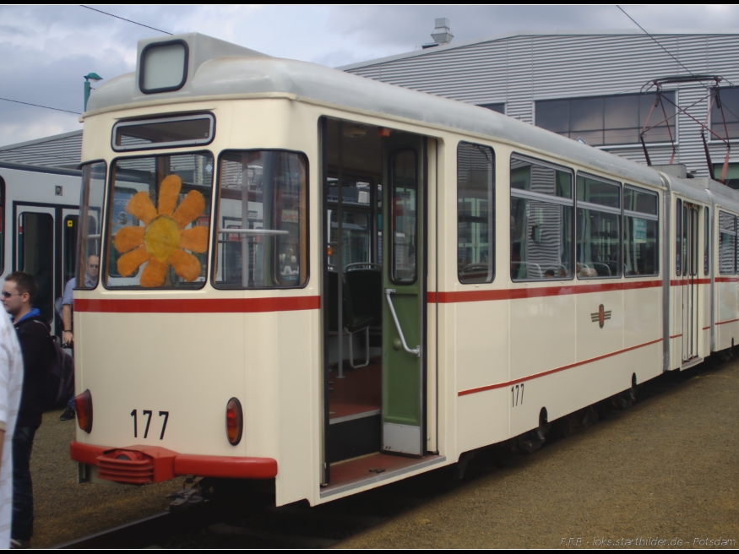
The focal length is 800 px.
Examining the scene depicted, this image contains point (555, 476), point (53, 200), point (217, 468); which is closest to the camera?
point (217, 468)

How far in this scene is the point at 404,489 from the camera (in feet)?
21.2

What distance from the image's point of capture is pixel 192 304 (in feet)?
15.3

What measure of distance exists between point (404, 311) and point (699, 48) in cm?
2297

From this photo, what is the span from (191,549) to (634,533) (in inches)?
111

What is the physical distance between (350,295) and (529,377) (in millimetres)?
1668

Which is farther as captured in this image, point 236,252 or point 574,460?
point 574,460

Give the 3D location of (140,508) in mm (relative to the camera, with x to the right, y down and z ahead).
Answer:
(-1697, 1719, 5962)

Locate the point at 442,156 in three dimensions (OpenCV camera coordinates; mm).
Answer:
(524, -858, 5681)

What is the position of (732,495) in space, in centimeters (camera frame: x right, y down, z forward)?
(277, 166, 602)

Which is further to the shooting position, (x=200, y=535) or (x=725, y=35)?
(x=725, y=35)

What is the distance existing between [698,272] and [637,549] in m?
7.88

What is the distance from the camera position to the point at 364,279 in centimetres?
661

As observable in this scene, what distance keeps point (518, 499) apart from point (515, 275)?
5.83 ft

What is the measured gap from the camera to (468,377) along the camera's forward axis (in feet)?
19.4

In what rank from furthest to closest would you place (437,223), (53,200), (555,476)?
(53,200) → (555,476) → (437,223)

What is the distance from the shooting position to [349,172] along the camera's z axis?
22.2 feet

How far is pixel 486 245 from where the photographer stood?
6168 millimetres

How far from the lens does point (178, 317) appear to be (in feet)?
15.4

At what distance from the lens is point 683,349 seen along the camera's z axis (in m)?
11.2

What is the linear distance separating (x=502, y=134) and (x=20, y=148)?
26.9 metres

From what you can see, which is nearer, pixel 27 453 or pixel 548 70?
pixel 27 453

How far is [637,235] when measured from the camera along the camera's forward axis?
9298 mm
